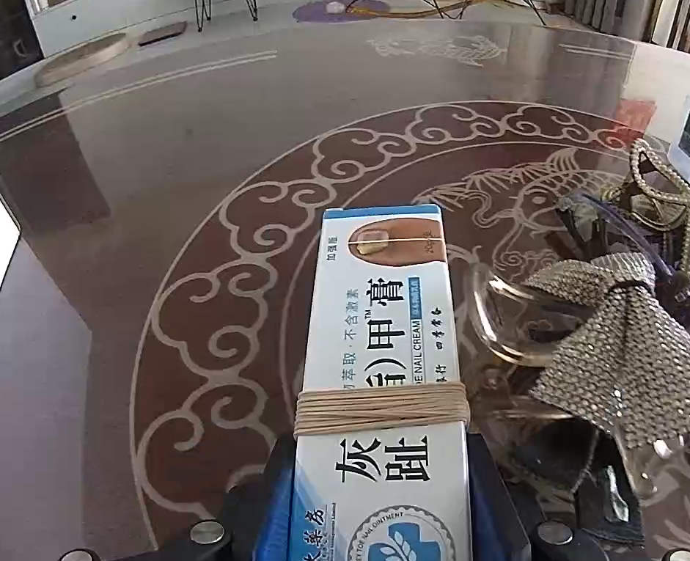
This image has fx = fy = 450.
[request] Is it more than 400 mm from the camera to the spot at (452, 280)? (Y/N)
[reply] N
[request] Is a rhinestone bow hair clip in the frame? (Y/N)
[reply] Y
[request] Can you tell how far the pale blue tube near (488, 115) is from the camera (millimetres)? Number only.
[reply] pale blue tube not found
